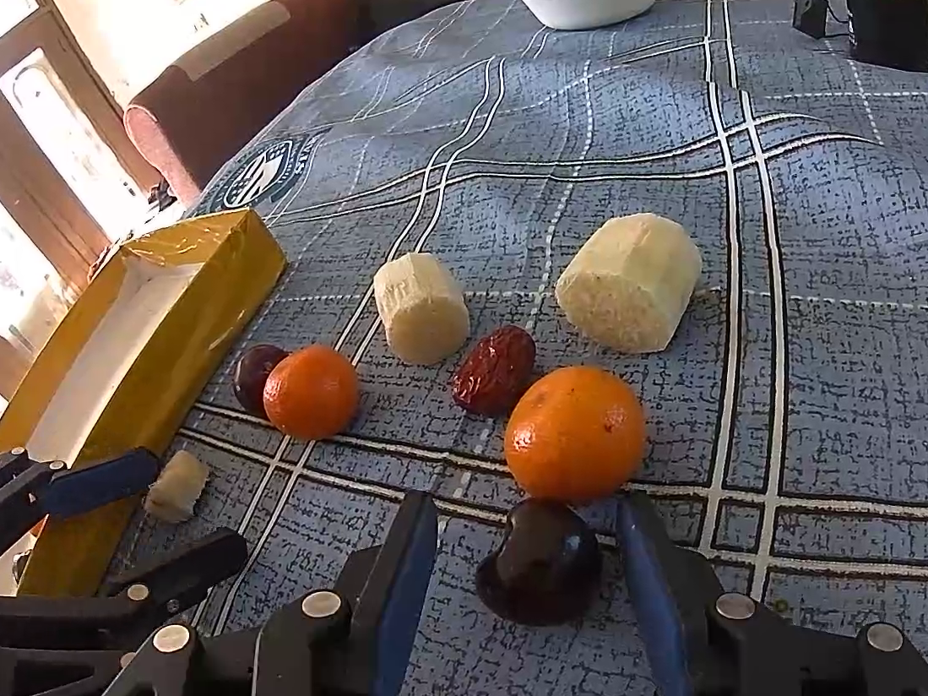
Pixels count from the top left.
Operator: Set the gripper width for the orange at (x=574, y=442): how wide is it?
1. 3.3 cm
2. 8.3 cm
3. 13.3 cm
4. 5.2 cm
Robot: 1
Operator: i need the depth for the orange at (x=574, y=442)
1. 24.6 cm
2. 11.4 cm
Robot: 2
Operator: Which one is closer up, the red date at (x=495, y=372) or the shallow yellow-rimmed tray?
1. the red date
2. the shallow yellow-rimmed tray
Robot: 1
